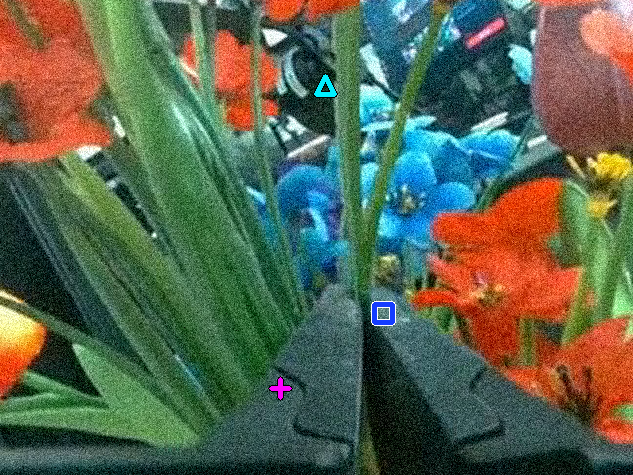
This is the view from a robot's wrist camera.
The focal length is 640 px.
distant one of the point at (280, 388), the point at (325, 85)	The point at (325, 85).
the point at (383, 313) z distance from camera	93 millimeters.
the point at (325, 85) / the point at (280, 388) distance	484 millimeters.
